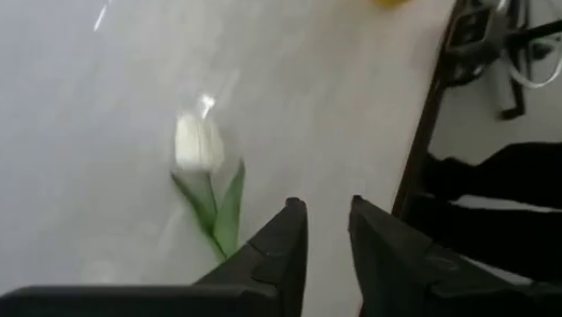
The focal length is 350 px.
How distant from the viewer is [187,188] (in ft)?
0.88

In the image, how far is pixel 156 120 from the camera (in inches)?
10.16

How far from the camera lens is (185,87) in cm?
26.5

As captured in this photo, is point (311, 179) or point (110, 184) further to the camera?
point (311, 179)

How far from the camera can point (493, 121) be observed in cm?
154.0

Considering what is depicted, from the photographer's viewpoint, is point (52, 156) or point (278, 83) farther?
point (278, 83)

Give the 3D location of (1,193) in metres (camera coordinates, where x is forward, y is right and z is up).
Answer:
(0.226, -0.175, -0.022)

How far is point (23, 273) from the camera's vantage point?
9.14 inches

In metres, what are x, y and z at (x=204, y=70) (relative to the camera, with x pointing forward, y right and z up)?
(0.269, -0.059, 0.067)

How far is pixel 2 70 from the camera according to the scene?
8.79 inches

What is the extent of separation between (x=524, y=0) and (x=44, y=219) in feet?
6.09

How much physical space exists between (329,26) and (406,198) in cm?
18.1

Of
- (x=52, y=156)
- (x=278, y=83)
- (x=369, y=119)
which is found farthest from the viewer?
(x=369, y=119)

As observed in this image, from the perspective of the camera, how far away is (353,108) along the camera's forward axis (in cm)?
32.1

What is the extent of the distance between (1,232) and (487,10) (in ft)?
1.41

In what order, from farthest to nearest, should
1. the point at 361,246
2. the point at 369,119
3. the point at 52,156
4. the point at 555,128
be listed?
the point at 555,128
the point at 369,119
the point at 52,156
the point at 361,246

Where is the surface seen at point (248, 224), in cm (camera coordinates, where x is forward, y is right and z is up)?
(28.7, -2.6, -5.4)

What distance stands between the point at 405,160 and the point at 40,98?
1.003 ft

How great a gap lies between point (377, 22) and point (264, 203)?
0.20 metres

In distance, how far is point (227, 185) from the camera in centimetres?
27.9

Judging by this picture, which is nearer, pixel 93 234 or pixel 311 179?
pixel 93 234

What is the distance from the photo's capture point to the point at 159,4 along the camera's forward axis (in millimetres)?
256

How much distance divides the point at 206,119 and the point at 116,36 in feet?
0.27
